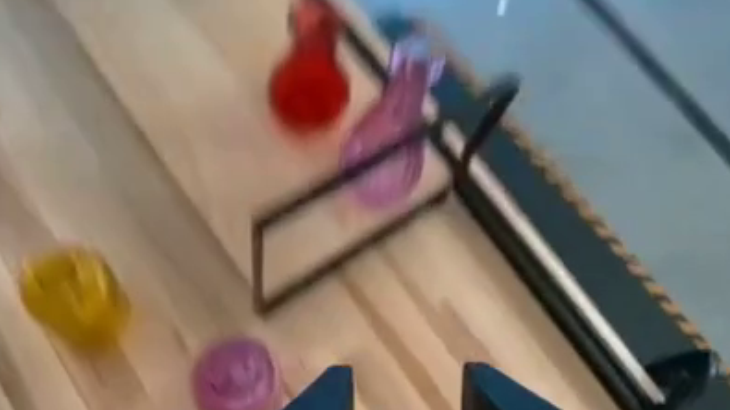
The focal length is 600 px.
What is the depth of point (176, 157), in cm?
48.5
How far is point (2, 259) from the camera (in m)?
0.479
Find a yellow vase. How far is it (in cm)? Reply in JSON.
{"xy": [73, 296], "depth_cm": 39.4}
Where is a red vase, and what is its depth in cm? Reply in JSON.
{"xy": [311, 84], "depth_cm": 46.5}
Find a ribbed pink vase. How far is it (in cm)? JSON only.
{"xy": [237, 377], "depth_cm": 36.8}
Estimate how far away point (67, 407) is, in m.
0.451
